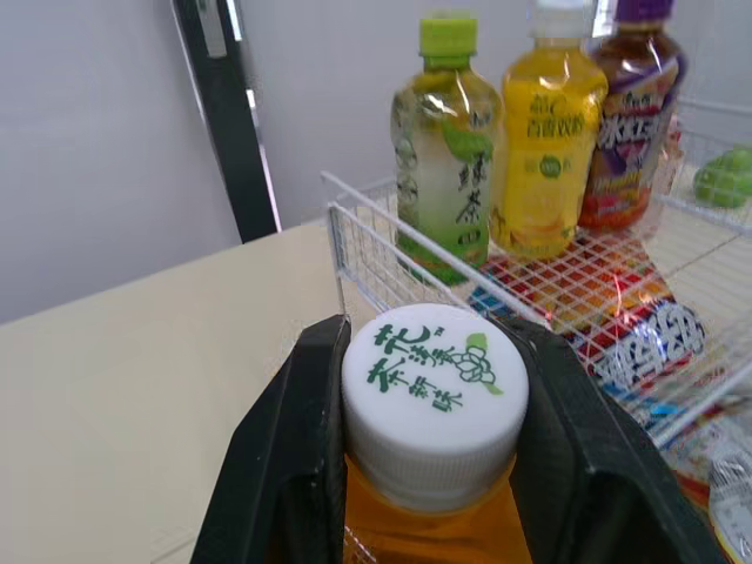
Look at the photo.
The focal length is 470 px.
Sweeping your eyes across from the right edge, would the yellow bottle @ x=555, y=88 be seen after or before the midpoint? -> before
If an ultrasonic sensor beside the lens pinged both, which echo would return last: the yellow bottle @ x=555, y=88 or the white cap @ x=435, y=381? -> the yellow bottle
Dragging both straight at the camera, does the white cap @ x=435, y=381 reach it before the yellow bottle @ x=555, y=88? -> yes
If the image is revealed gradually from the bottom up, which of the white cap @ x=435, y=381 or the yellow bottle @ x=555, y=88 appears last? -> the yellow bottle
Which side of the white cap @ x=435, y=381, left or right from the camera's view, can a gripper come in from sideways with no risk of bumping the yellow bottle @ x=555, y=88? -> left
